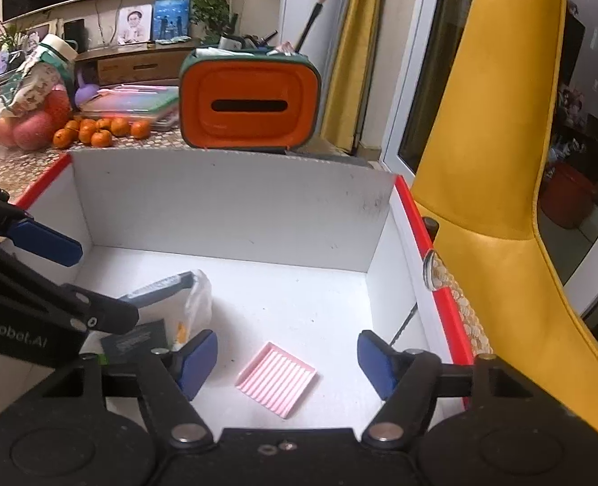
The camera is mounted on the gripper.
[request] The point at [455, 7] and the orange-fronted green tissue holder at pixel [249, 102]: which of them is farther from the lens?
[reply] point at [455, 7]
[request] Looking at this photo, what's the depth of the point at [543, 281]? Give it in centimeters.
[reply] 34.0
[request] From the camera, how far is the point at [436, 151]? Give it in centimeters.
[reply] 39.7
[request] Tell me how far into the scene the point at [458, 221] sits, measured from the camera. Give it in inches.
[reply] 14.8
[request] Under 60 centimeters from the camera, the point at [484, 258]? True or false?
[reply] true
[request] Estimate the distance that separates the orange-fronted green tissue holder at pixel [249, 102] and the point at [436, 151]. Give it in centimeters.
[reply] 24.9
